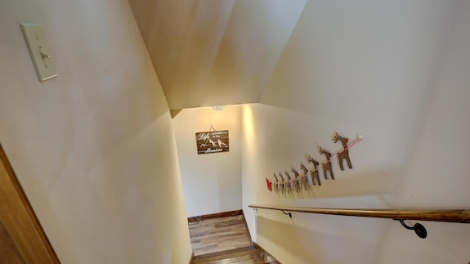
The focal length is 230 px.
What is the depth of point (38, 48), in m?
0.575
